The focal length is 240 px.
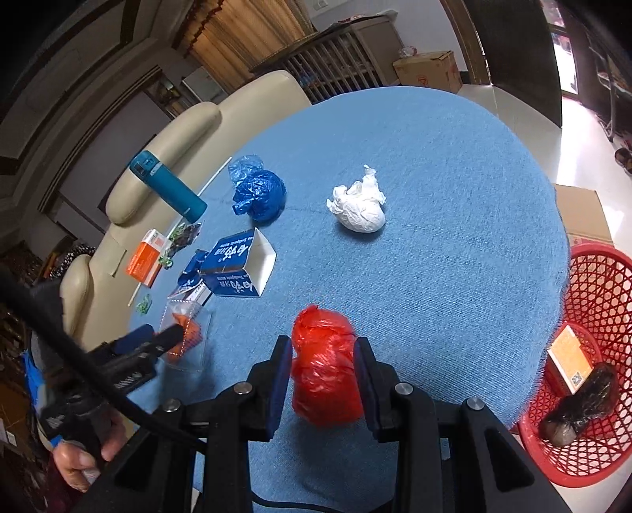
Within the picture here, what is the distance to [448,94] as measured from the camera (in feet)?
0.963

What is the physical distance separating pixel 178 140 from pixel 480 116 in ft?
2.553

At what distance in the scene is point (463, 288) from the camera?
0.151 metres

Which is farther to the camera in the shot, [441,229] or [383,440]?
[441,229]

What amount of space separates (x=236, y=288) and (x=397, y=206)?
0.192 m

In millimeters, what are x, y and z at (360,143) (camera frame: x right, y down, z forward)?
(61, -202, 322)

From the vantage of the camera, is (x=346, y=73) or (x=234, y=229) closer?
(x=234, y=229)

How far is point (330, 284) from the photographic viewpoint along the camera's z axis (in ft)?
0.704

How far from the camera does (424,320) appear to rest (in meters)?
0.156

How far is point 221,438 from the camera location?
51 millimetres

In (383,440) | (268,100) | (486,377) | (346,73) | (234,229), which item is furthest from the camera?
(346,73)

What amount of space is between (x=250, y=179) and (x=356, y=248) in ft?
0.582

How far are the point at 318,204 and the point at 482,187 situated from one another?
188mm

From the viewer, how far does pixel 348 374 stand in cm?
11.9

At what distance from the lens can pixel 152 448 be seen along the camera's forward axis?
47 mm

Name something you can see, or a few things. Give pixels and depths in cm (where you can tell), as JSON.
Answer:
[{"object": "red basket", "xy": [593, 284]}, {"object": "red bag", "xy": [324, 375], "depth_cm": 11.7}, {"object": "tabletop", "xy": [435, 237], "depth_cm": 18.4}]

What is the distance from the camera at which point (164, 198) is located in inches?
17.87

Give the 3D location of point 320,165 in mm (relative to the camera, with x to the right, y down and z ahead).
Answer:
(1, -172, 342)
